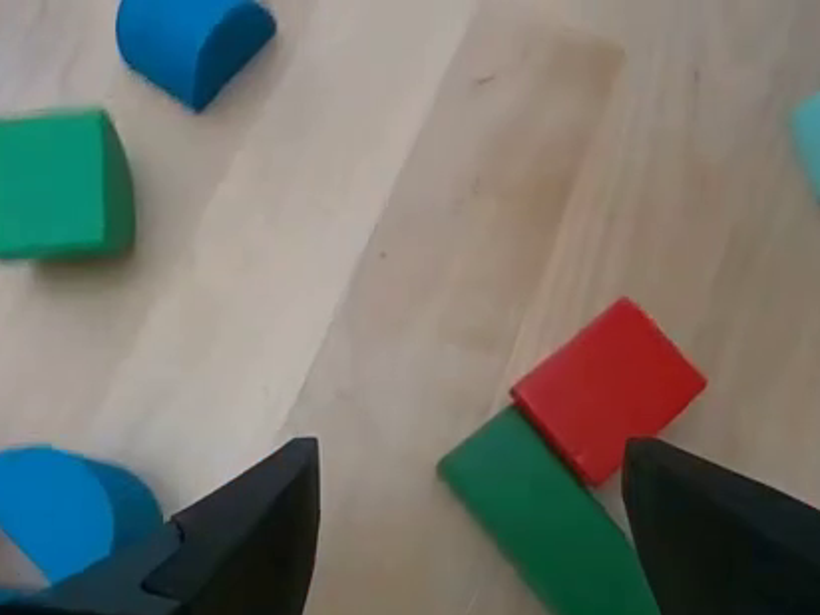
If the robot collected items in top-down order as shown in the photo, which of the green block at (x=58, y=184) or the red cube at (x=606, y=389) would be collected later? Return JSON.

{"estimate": "the red cube"}

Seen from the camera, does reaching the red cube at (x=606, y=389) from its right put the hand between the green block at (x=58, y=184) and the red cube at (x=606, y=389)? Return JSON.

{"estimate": "no"}

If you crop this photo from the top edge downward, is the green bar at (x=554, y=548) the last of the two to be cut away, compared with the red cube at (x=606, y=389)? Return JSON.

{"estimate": "yes"}

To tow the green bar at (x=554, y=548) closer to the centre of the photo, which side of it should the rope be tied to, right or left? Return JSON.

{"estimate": "left"}

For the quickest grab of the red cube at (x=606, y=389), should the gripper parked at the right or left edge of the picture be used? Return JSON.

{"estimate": "right"}

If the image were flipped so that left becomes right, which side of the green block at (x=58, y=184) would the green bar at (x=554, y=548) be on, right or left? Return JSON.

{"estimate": "left"}

